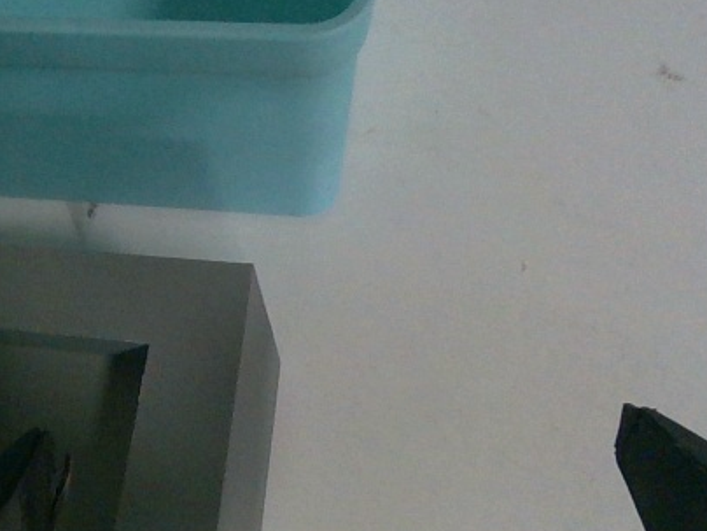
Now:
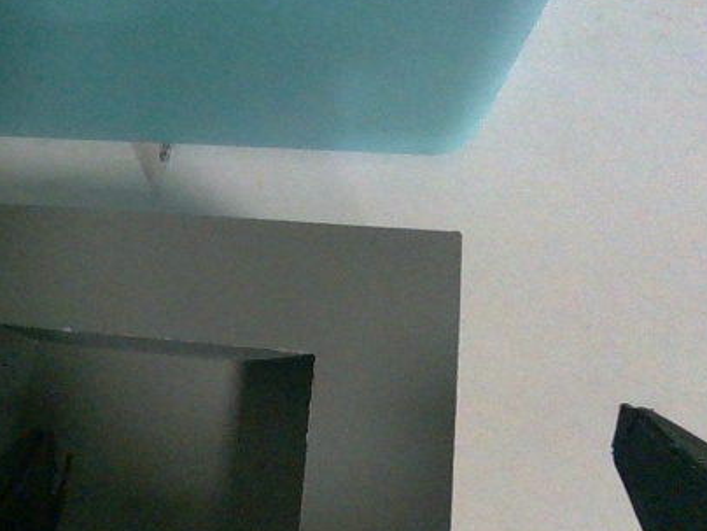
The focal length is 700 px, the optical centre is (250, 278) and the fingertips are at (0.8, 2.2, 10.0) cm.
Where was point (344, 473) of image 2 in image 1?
[161, 426]
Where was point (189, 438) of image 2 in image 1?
[69, 407]
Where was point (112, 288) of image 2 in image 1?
[16, 299]
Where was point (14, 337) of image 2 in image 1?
out of view
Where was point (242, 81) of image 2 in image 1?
[136, 160]
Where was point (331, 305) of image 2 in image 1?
[163, 311]
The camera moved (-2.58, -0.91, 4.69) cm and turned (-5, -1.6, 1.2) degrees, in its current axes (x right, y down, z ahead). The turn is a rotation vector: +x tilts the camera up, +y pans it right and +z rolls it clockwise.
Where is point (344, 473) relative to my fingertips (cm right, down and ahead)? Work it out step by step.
Same point in image 1: (161, 426)
Lens distortion: small
With the camera's turn undone = (161, 426) rotated by (5, 1.6, -1.2) degrees = (184, 364)
Shift in x = 184 - 344 = -160 px
Pixels from centre = 184 - 250 = -66 px
Depth = (focal length × move right - pixels from centre × move ahead) / shift = (700 × (-2.58) - (-66) × 4.69) / (-160) = (-1806 - (-309.54)) / (-160) = -1496.46 / (-160) = 9.4 cm
Right of the camera = (x - centre x) × depth / focal length = (344 - 250) × 9.4 / 700 = 1.3 cm
Down from the camera = (y - centre y) × depth / focal length = (473 - 278) × 9.4 / 700 = 2.6 cm
Offset = (right, down, depth) - fingertips = (1.3, 2.6, 9.4) - (0.8, 2.2, 10.0) = (0.5, 0.4, -0.6) cm
Would the fingertips close on that exact spot? yes
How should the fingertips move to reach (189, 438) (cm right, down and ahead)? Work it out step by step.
Same point in image 1: (69, 407)
Lens distortion: small
With the camera's turn undone = (69, 407) rotated by (5, 1.6, -1.2) degrees = (94, 348)
Shift in x = 94 - 189 = -95 px
Pixels from centre = 94 - 250 = -156 px
Depth = (focal length × move right - pixels from centre × move ahead) / shift = (700 × (-2.58) - (-156) × 4.69) / (-95) = (-1806 - (-731.64)) / (-95) = -1074.36 / (-95) = 11.3 cm
Right of the camera = (x - centre x) × depth / focal length = (189 - 250) × 11.3 / 700 = -1.0 cm
Down from the camera = (y - centre y) × depth / focal length = (438 - 278) × 11.3 / 700 = 2.6 cm
Offset = (right, down, depth) - fingertips = (-1.0, 2.6, 11.3) - (0.8, 2.2, 10.0) = (-1.8, 0.4, 1.3) cm
Would the fingertips close on that exact spot? maybe
